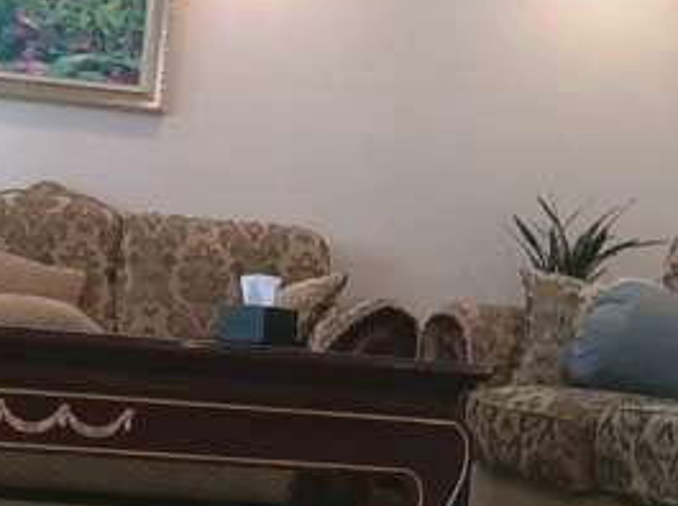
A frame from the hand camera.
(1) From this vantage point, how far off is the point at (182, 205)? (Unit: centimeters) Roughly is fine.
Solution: It's about 387 cm away.
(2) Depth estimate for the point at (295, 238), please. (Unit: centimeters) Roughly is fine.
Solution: 369 cm.
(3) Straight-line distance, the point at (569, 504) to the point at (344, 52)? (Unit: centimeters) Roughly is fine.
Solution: approx 234 cm
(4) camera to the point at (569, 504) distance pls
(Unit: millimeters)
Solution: The camera is 2257 mm from the point at (569, 504).
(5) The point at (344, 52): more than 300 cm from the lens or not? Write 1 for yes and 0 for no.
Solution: 1
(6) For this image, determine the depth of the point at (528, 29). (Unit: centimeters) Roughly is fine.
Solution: 435 cm.
